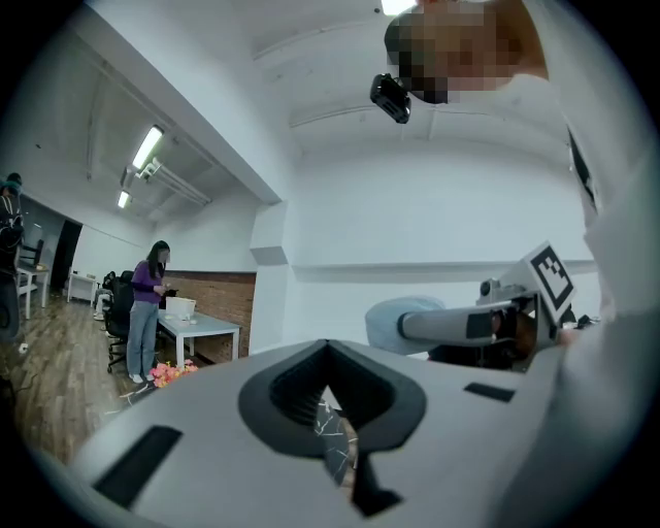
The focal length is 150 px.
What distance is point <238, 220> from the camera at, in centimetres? Roughly 202 centimetres.
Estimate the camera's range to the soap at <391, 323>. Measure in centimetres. Roughly 14 centimetres.
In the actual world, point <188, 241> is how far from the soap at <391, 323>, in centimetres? Roughly 363 centimetres.
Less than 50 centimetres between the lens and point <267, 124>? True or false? False.
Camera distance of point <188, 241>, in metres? Roughly 2.40 metres.
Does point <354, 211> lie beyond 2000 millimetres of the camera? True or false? False.
